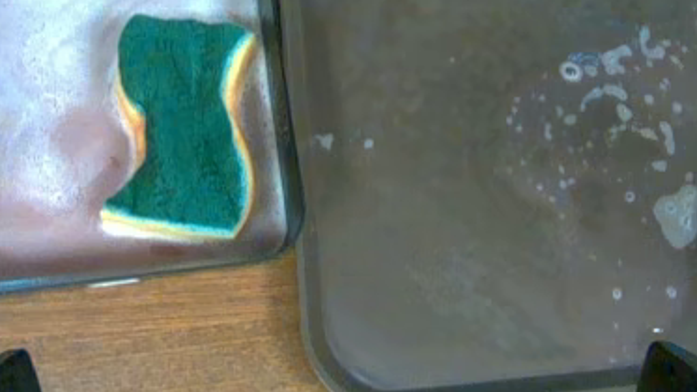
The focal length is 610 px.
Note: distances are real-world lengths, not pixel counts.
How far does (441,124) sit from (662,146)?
138 mm

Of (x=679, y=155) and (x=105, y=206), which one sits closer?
(x=105, y=206)

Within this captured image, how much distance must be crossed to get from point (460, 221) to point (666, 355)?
246mm

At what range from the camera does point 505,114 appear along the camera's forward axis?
360 mm

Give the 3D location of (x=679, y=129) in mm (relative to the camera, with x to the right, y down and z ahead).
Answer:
(205, -41, 374)

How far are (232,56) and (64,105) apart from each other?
0.095 m

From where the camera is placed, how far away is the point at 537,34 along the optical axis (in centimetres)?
38.3

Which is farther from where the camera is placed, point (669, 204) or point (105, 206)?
point (669, 204)

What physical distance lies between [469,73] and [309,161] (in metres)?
0.115

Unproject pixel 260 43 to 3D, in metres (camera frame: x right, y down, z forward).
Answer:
(-0.050, -0.087, 0.340)

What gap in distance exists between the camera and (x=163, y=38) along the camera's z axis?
31.1 cm

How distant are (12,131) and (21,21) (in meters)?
0.069

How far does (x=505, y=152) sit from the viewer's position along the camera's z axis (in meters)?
0.352

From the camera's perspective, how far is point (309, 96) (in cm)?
34.7

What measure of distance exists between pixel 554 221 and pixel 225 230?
18.2cm

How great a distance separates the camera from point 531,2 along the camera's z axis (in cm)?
39.1

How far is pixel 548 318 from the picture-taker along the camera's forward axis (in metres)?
0.324

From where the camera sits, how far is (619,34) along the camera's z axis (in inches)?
15.42

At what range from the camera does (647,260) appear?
0.343m

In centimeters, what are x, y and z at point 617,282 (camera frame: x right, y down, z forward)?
(14.8, 4.7, 33.6)
